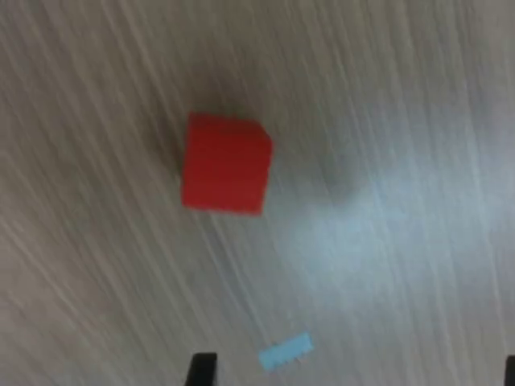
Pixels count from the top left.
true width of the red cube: 25 millimetres.
